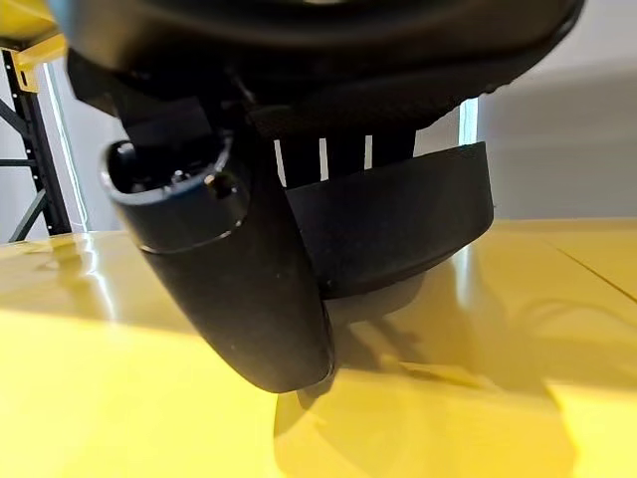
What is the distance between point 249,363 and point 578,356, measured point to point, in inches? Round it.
5 inches
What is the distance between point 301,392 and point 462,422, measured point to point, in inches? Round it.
2 inches
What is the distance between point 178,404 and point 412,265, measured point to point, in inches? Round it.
4 inches
